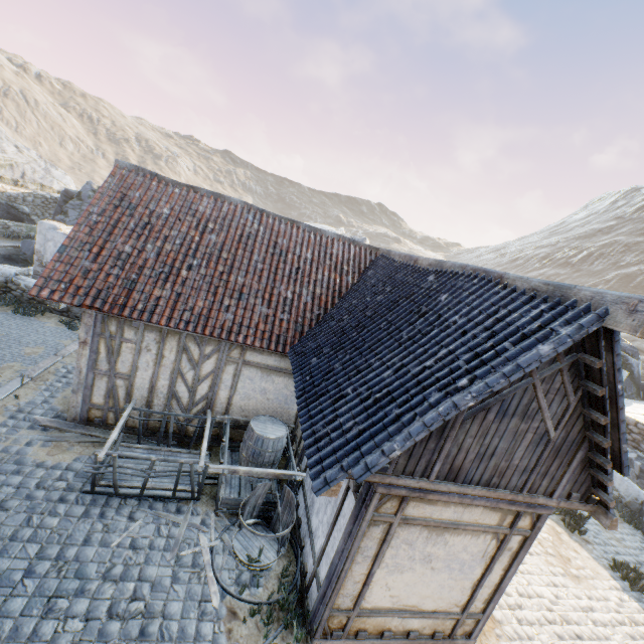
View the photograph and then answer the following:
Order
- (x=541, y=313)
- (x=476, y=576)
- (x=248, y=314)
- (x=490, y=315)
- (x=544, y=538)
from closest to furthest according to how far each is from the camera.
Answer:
(x=541, y=313), (x=490, y=315), (x=476, y=576), (x=248, y=314), (x=544, y=538)

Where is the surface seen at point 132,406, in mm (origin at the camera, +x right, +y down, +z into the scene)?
(-4167, 1846, 7074)

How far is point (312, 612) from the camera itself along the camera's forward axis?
5.00m

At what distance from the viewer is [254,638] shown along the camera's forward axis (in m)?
4.73

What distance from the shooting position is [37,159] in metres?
28.2

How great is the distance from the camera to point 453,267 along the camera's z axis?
6.36m

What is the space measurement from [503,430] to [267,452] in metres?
4.96

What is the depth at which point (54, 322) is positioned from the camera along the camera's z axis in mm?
11781

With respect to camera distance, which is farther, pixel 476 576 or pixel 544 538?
pixel 544 538

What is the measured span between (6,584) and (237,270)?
6655mm

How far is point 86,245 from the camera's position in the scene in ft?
23.6

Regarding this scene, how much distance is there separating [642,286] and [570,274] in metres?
13.9

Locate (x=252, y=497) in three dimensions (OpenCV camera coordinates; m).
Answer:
(-1.34, 3.35, 6.15)

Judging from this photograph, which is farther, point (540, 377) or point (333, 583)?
point (333, 583)

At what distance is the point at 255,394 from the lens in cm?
806

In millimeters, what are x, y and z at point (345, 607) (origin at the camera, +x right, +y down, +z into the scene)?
(353, 4264, 4812)

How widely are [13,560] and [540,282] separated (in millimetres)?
8523

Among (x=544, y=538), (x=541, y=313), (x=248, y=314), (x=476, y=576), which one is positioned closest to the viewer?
(x=541, y=313)

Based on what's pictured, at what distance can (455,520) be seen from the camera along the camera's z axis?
468 centimetres

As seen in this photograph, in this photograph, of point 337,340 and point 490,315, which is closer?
point 490,315

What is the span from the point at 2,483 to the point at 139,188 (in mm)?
6938

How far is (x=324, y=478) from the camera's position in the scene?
376 centimetres

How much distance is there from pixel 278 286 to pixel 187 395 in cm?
351
